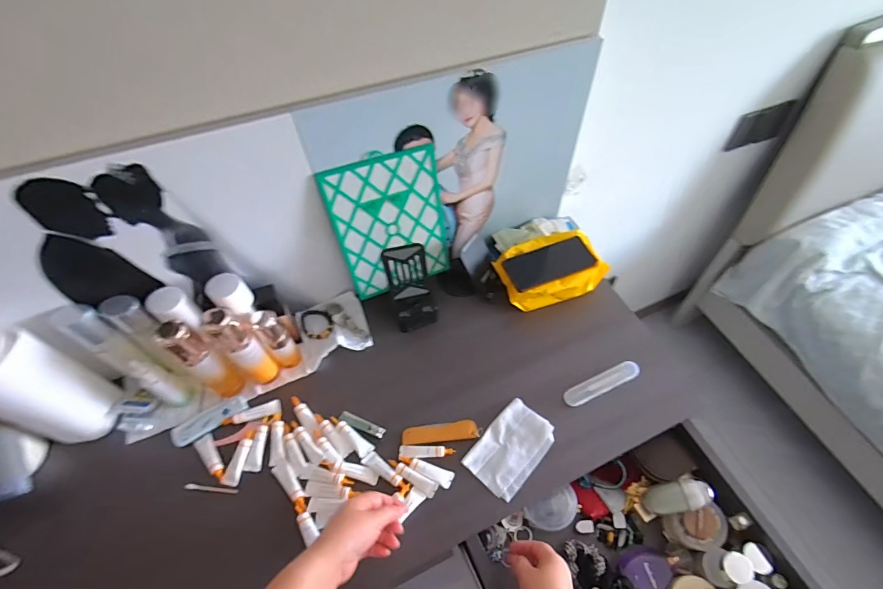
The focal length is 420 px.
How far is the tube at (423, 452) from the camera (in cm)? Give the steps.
Opposite edges: (398, 452), (455, 451)
True span ≈ 8.6 cm
Apparent span = √((455 − 398)² + (452 − 451)²) = 57 px
Distance from the camera = focal length × true span ÷ apparent span = 420 × 8.6 ÷ 57 = 63.4 cm
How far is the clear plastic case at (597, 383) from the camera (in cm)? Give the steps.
Opposite edges: (564, 402), (638, 365)
True span ≈ 13.8 cm
Apparent span = √((638 − 564)² + (402 − 365)²) = 83 px
Distance from the camera = focal length × true span ÷ apparent span = 420 × 13.8 ÷ 83 = 69.8 cm
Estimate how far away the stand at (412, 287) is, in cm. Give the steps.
Opposite edges: (401, 245), (421, 327)
True span ≈ 13.7 cm
Apparent span = √((421 − 401)² + (327 − 245)²) = 84 px
Distance from the camera = focal length × true span ÷ apparent span = 420 × 13.7 ÷ 84 = 68.5 cm
